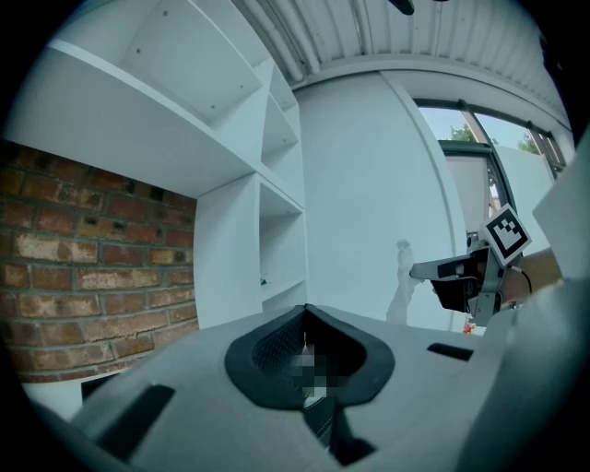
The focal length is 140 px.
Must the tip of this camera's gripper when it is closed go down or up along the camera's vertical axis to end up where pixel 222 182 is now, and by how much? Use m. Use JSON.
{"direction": "up", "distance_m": 0.179}

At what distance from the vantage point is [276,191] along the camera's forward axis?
340 mm

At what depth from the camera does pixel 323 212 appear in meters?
0.818

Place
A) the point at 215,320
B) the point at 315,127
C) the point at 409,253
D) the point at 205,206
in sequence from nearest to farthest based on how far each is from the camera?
the point at 409,253 < the point at 215,320 < the point at 205,206 < the point at 315,127

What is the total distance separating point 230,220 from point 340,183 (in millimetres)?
711

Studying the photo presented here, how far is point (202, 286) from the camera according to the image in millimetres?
298

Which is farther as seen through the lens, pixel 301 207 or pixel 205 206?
pixel 301 207

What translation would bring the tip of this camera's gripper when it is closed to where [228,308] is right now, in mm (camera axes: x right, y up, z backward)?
(-158, -102, -150)

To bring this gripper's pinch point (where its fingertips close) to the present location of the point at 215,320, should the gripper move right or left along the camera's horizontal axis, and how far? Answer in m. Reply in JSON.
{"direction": "left", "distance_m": 0.206}

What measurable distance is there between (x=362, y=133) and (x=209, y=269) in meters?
1.125

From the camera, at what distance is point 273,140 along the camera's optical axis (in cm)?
53.4

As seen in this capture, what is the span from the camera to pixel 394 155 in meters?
0.689

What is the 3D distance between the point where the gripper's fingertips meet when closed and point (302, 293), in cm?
39.8

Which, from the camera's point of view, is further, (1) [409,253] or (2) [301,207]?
(2) [301,207]

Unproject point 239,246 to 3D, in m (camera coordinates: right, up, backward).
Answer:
(-0.117, -0.021, -0.262)

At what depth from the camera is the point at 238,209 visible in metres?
0.274

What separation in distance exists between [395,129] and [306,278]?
1.097 m

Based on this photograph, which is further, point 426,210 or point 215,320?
point 426,210

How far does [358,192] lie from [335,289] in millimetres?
573

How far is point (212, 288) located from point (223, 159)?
275 mm

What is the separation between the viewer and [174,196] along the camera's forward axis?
0.341 m

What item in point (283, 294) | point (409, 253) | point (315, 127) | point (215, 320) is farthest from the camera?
point (315, 127)

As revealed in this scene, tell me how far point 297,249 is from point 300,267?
0.068 metres

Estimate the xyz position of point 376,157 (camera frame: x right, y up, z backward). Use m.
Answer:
(0.481, 0.486, -0.728)

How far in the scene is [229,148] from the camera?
194 millimetres

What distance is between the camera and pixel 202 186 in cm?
29.5

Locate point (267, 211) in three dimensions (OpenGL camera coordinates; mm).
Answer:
(-108, 85, -478)
